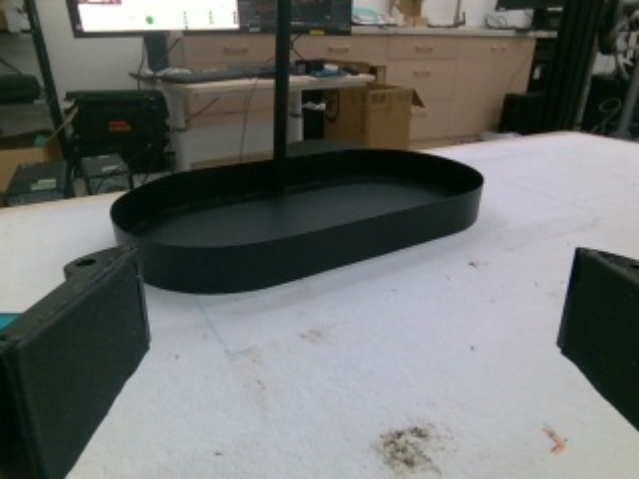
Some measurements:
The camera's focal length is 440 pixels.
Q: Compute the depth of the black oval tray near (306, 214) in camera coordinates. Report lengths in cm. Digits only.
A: 36.2
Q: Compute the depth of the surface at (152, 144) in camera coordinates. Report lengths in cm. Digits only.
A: 265.0
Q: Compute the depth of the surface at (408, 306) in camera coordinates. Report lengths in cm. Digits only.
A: 24.2
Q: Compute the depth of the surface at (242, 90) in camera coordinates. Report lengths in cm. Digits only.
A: 146.6
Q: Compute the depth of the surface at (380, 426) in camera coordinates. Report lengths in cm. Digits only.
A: 16.6
